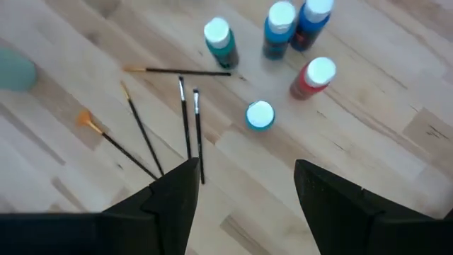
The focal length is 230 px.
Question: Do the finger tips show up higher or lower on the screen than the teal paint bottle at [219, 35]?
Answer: Lower.

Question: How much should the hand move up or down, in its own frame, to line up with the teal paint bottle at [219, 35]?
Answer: Up: 2.5 in.

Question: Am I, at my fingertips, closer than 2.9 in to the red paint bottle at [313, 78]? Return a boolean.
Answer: False

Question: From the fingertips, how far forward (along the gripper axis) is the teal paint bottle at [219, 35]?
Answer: 6.4 in.

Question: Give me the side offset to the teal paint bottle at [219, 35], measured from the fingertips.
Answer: Left: 0.7 in.

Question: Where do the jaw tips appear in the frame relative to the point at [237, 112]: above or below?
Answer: Below.

